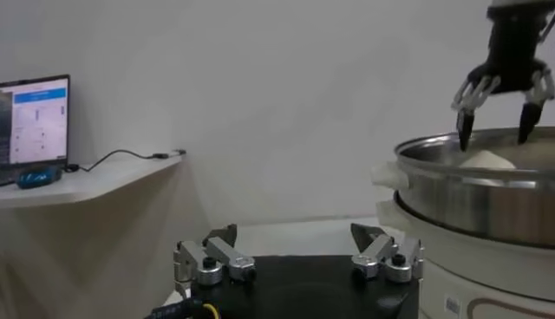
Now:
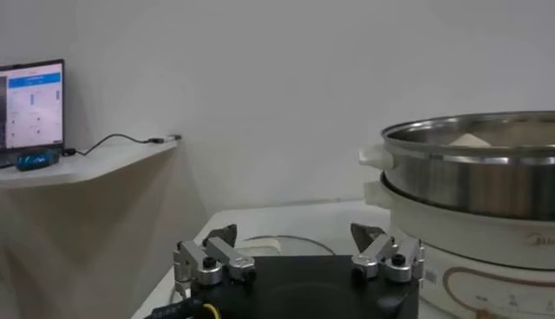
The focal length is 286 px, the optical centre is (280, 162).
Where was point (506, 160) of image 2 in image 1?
[534, 185]
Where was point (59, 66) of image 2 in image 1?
[64, 81]
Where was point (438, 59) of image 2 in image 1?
[447, 73]
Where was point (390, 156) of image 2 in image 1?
[405, 175]
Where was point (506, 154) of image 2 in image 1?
[533, 178]
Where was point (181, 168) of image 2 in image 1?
[185, 183]
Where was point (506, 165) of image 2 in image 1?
[533, 189]
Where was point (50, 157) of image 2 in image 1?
[52, 174]
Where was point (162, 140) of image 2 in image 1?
[166, 156]
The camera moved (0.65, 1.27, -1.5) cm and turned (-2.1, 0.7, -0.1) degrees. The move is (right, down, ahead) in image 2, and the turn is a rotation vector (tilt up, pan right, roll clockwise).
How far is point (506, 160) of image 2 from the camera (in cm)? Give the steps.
Same point in image 1: (534, 185)
Lens distortion: small
Corrected for the turn = (534, 185) rotated by (2.1, -0.7, 0.1) degrees = (527, 175)
Disparity in x = 527 − 506 = 21 px
Pixels from centre = 527 − 280 = 247 px
Depth = (focal length × move right − pixels from centre × move ahead) / disparity = (286 × 0.65 − 247 × (-1.5)) / 21 = (185.9 − (-370.5)) / 21 = 556.4 / 21 = 26.5 cm
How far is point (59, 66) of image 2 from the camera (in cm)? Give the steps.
Same point in image 1: (64, 81)
Lens distortion: small
Corrected for the turn = (64, 81) rotated by (2.1, -0.7, 0.1) degrees = (56, 68)
Disparity in x = 56 − 59 = -3 px, too small to triangulate
Estimated depth ≈ 75.4 cm
